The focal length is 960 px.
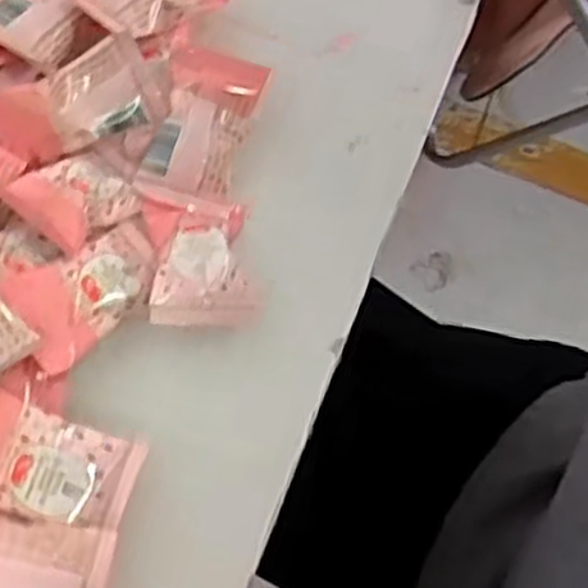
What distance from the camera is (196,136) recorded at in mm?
387

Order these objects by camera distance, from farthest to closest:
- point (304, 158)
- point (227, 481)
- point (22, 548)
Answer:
point (304, 158) → point (227, 481) → point (22, 548)

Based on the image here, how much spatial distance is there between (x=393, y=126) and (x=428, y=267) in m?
0.783

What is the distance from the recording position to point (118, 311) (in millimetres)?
359

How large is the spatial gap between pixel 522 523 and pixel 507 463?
0.033 m

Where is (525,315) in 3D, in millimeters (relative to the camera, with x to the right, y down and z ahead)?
(273, 20, 1190)

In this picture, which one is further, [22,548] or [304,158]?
[304,158]

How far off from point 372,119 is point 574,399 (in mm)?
205

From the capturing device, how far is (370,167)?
42.0 cm

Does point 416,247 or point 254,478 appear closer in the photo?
point 254,478

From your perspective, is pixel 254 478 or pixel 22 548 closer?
pixel 22 548

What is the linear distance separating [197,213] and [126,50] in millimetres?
73

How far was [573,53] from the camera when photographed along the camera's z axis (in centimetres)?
131.1

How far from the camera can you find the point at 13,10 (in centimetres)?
38.7

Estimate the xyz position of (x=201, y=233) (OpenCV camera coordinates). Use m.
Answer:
(-0.036, -0.024, 0.369)

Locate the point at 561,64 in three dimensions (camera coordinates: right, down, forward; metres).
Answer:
(0.369, -0.319, 1.331)

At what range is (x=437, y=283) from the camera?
47.06 inches

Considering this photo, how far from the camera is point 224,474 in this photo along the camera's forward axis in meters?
0.363

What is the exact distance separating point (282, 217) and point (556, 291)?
856 mm

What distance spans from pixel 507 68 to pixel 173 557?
34.74 inches

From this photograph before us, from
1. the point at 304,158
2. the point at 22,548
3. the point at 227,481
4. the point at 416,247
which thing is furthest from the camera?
the point at 416,247

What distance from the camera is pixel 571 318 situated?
1189 millimetres

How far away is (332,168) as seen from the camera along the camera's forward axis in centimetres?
41.6
